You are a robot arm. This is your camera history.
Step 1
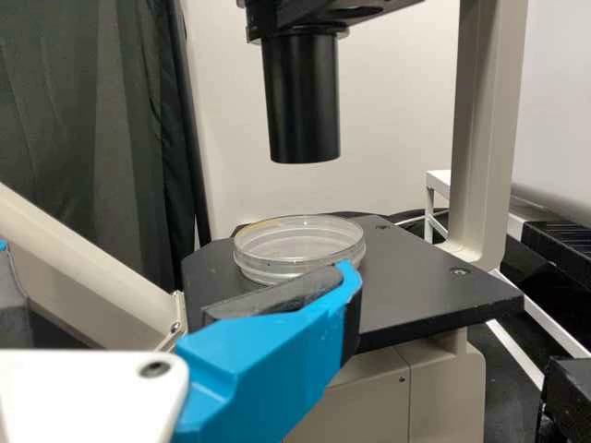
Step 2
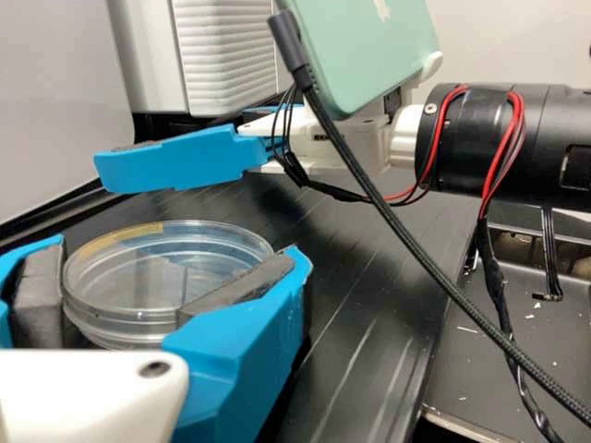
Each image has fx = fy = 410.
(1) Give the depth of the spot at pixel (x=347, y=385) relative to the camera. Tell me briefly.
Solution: 16.1cm or so.
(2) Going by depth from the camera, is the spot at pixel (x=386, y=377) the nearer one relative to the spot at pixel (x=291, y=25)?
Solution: nope
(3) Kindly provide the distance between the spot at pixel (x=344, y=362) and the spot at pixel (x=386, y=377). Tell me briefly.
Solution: 1.7cm
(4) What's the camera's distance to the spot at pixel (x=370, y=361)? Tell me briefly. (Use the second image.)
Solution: Its depth is about 17.2cm.
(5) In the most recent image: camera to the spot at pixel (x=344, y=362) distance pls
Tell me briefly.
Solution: It's 17.2cm away.
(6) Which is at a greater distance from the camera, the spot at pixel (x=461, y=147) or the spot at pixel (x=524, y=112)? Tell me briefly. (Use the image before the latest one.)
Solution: The spot at pixel (x=524, y=112) is deeper.
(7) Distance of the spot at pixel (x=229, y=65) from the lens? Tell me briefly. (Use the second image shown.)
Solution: Roughly 40.9cm.
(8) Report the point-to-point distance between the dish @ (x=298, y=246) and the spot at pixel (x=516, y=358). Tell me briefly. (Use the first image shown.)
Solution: ~32.4cm
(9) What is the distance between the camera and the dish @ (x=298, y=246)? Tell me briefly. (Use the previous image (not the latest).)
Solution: Looks like 27.3cm.
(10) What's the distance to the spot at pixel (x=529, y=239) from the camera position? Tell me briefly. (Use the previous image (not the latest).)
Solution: 41.3cm from the camera.
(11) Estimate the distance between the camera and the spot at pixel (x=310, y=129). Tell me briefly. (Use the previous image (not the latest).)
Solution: I'd estimate 23.6cm.
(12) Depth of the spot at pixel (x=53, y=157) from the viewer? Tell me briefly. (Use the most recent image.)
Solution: 34.5cm, roughly.
